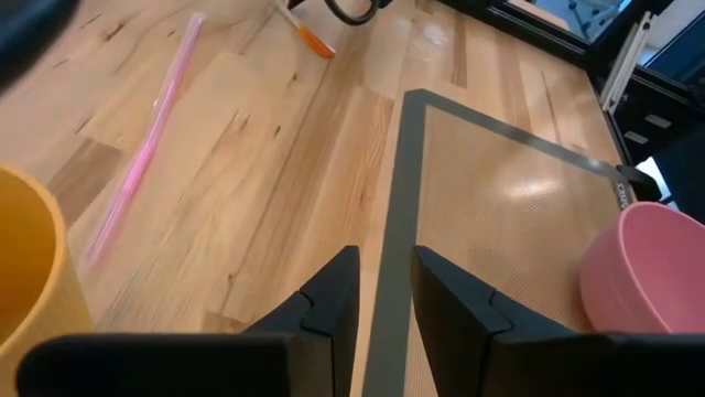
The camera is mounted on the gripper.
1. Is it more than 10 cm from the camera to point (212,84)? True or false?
true
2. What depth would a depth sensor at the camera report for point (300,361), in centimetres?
~3.9 cm
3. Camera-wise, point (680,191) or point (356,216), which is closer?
point (356,216)
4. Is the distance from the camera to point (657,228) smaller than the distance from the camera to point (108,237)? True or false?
false
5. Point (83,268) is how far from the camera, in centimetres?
~20.1 cm
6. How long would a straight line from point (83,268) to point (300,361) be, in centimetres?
~22.1 cm
